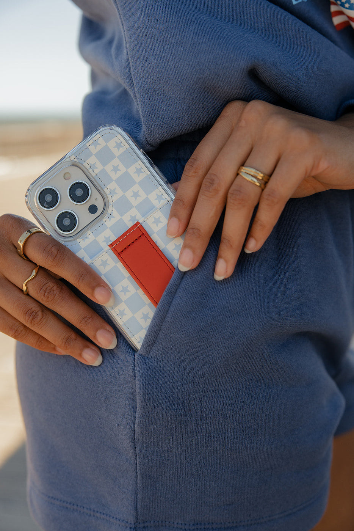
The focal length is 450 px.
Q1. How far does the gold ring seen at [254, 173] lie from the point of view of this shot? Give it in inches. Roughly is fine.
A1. 10

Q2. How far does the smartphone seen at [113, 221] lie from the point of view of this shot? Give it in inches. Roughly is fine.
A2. 11

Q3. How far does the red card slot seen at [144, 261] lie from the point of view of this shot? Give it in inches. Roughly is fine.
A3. 11

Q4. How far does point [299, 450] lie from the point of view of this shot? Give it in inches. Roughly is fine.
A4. 11

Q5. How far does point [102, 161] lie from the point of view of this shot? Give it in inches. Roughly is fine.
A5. 12

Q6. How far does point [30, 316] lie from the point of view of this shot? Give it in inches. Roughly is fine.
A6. 11

